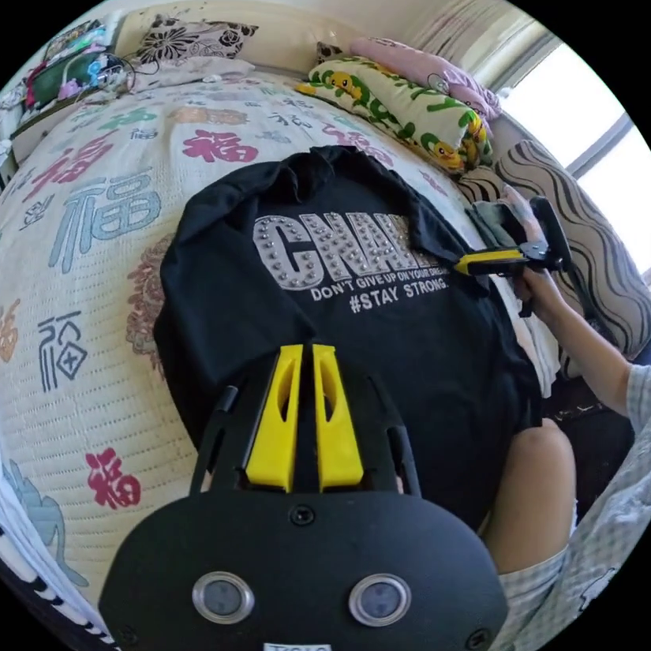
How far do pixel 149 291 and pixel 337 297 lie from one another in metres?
0.165

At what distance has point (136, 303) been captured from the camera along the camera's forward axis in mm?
134

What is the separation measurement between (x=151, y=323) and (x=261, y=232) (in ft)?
0.442

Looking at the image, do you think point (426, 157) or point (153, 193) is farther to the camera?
point (426, 157)

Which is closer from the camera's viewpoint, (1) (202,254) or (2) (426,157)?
(1) (202,254)

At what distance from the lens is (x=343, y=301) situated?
211 millimetres

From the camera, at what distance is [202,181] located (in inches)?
8.18

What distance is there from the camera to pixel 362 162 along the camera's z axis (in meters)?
0.320

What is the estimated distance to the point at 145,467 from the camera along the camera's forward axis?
9.7 cm

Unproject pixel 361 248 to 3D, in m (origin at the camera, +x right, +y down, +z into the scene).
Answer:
(0.044, -0.092, 0.256)

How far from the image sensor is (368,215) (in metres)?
0.291

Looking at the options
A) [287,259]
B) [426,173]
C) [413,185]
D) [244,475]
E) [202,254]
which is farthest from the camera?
[426,173]

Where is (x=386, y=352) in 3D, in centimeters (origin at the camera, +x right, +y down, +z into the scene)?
(5.9, 2.5, 20.9)

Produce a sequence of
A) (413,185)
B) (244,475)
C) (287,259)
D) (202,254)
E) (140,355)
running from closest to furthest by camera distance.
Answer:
(244,475), (140,355), (202,254), (287,259), (413,185)

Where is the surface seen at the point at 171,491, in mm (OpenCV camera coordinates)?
(-102, 110, 99)

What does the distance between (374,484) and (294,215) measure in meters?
0.252

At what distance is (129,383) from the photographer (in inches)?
4.43

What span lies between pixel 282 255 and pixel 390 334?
0.131 m

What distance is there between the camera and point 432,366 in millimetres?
230

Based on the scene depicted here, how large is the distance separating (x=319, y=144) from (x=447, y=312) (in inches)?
15.25

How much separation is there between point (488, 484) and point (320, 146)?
0.629 meters

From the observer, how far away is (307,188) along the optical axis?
25.1cm

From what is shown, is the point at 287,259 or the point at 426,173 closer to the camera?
the point at 287,259
